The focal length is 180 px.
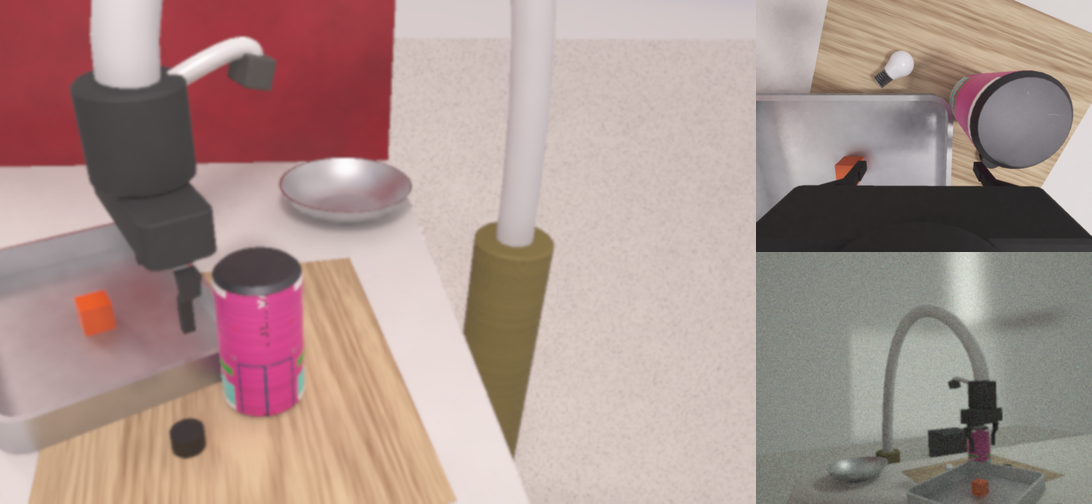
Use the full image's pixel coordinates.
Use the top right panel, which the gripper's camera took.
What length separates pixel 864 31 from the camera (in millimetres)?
215

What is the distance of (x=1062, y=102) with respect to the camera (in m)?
0.112

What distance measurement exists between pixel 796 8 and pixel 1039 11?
0.277m

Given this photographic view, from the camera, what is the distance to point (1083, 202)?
0.271 m

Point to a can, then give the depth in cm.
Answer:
(1013, 116), 11.4 cm

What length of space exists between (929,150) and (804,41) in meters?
0.204

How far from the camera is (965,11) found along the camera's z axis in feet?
0.682

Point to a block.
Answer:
(845, 166)

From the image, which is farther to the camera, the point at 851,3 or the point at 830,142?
the point at 830,142

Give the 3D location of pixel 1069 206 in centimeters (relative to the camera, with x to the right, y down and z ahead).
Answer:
(21.5, 11.9, 27.3)

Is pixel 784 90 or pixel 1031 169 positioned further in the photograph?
pixel 1031 169

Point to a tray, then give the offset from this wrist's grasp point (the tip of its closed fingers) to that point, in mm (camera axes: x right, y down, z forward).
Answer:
(850, 130), offset (-94, -31, 70)

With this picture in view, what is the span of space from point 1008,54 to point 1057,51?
0.187ft

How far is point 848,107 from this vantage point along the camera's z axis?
0.771 feet

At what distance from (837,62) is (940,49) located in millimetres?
126

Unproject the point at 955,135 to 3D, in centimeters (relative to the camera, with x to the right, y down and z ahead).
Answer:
(4.2, 1.2, 24.6)

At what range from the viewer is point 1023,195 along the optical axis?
0.093m

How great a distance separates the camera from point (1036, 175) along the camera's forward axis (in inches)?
10.20

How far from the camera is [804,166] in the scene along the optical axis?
25.8 centimetres

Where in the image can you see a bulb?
(895, 68)
